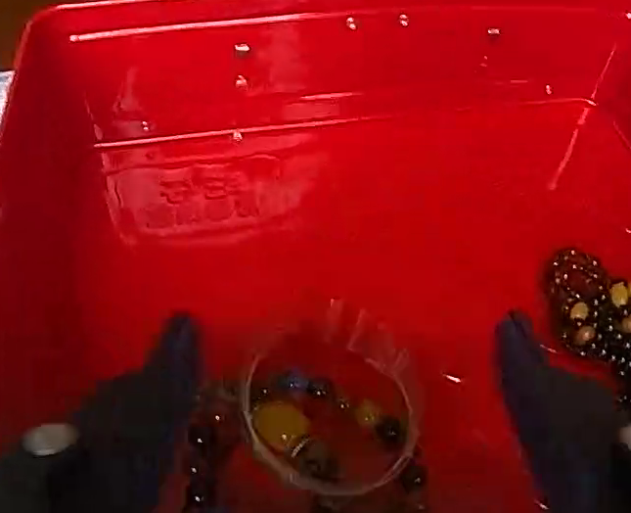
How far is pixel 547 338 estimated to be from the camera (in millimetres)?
190

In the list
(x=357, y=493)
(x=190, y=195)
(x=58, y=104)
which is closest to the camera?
(x=357, y=493)

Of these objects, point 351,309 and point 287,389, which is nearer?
point 287,389

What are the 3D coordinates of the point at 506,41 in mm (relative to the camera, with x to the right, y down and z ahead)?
(77, -86, 224)

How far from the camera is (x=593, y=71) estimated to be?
9.60 inches

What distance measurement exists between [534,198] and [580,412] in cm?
15.4

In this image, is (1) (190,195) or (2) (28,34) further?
(1) (190,195)

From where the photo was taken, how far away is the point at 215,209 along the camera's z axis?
213mm

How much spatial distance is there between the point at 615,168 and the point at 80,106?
0.727 feet

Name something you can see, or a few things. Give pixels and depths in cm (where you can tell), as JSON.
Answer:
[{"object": "clear round cup", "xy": [330, 397]}, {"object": "red plastic bin", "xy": [346, 160], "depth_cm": 23.0}, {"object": "dark red-brown bead string", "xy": [608, 316]}]

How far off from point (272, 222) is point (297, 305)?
0.035m

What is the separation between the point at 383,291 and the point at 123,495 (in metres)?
0.132

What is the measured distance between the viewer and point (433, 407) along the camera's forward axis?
0.572ft

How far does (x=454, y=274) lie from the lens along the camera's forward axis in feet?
0.666

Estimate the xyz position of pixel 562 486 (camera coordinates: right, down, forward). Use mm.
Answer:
(35, 34, 78)

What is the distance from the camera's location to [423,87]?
9.26 inches

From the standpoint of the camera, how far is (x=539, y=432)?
0.089 meters

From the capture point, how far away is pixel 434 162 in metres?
0.234
